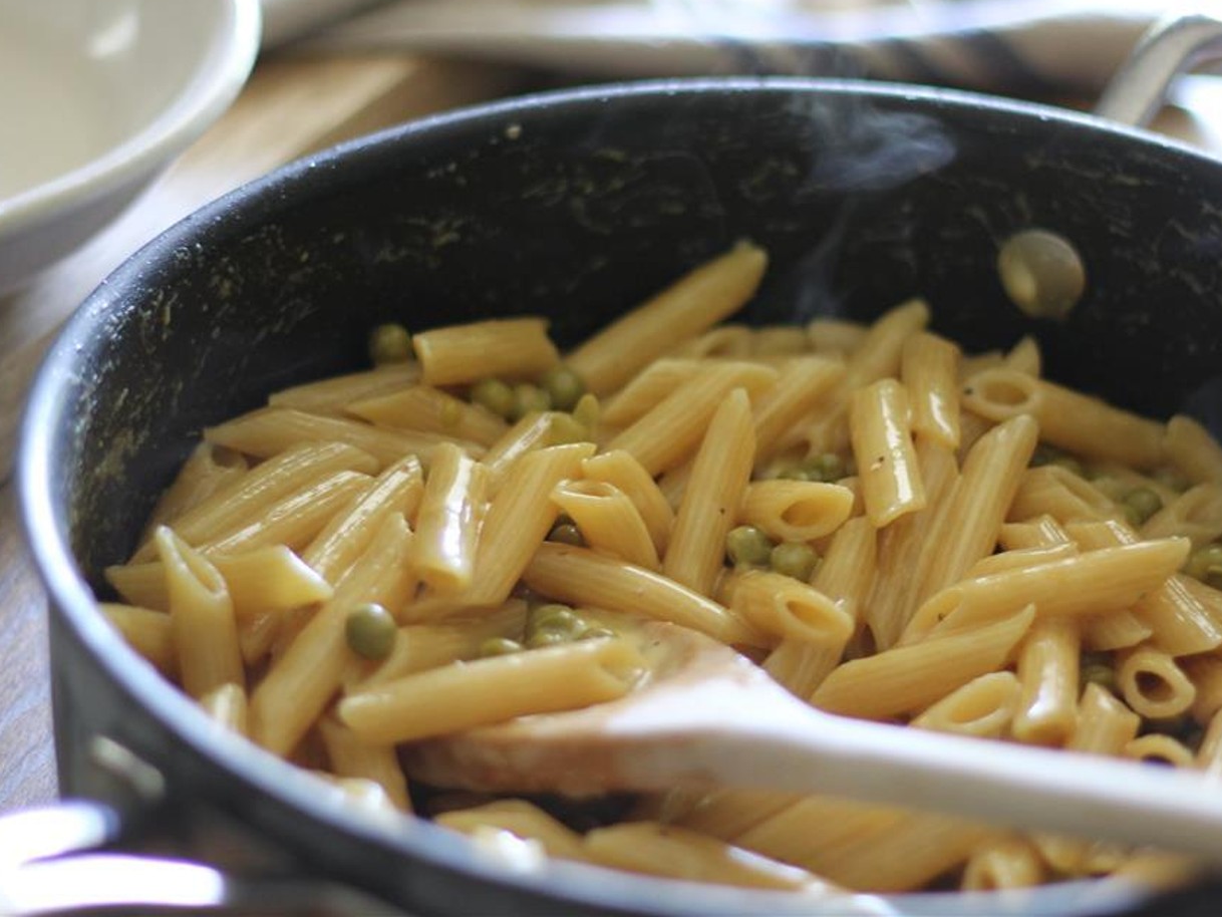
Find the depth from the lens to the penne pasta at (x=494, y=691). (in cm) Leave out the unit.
44.2
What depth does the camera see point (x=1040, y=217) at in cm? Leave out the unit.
53.7
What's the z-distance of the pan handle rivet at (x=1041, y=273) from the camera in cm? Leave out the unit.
54.2
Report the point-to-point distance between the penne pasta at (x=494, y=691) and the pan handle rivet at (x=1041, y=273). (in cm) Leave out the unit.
15.9
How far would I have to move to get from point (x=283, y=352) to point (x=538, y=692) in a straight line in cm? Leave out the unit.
10.5
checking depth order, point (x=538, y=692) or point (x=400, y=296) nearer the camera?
point (x=538, y=692)
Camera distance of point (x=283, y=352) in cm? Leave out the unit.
51.4
